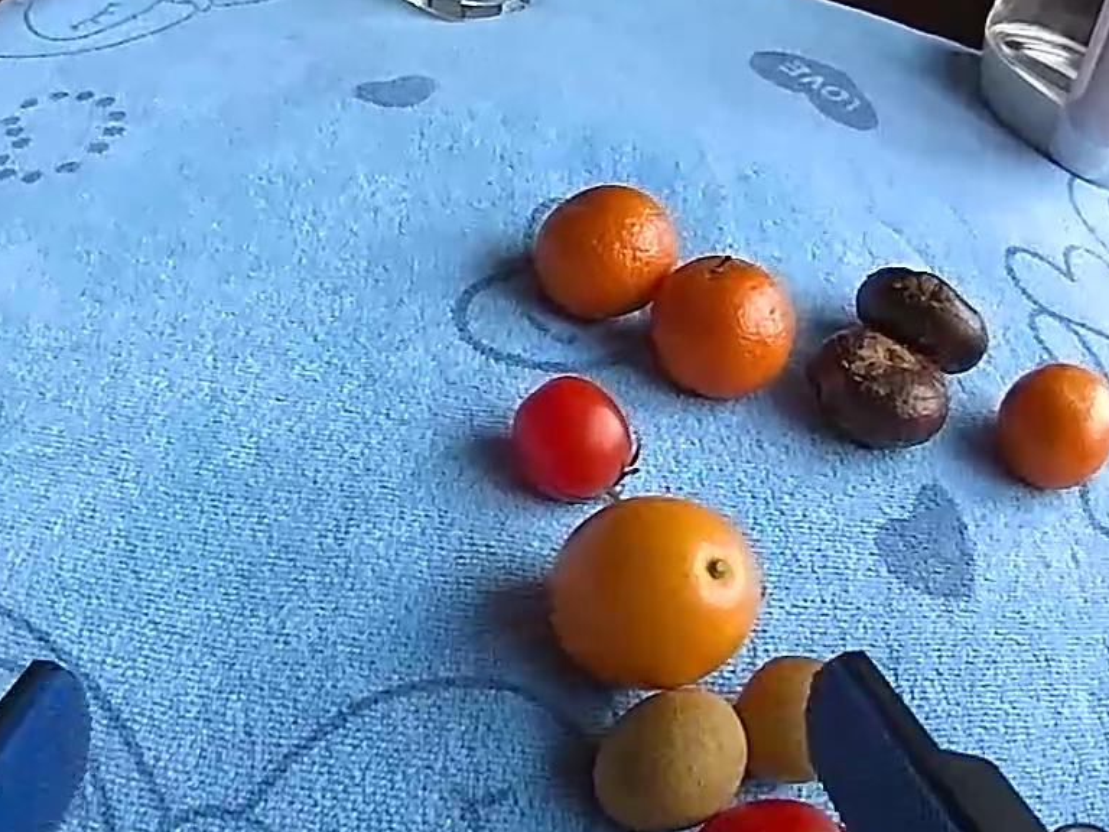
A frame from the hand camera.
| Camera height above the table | 15.6 cm |
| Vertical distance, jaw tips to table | 3.8 cm |
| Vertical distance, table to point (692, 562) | 3.7 cm |
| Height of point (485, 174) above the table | 0.0 cm |
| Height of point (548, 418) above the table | 1.8 cm |
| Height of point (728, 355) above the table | 1.5 cm |
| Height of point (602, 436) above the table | 1.7 cm |
